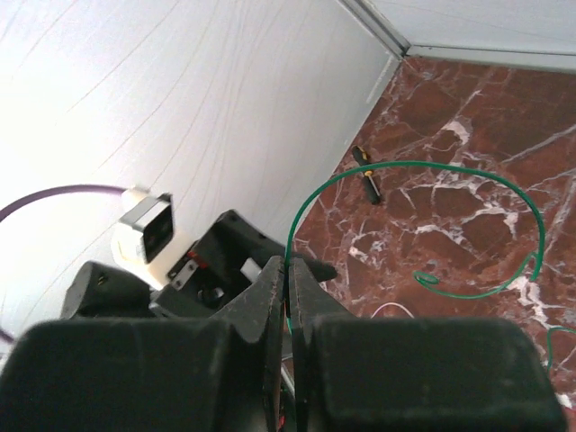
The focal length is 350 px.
measured depth of the spot at x=41, y=56	57 centimeters
depth reading for the spot at x=462, y=173	58 centimeters
direct distance the spot at x=144, y=226–the spot at x=42, y=16	50 centimeters
point-to-point distance the spot at x=413, y=102–the spot at x=55, y=22	65 centimeters
real distance the spot at x=462, y=173 to the spot at x=41, y=56	71 centimeters
the spot at x=413, y=102 distance from viewpoint	71 centimeters
depth of the spot at x=144, y=226	27 centimeters
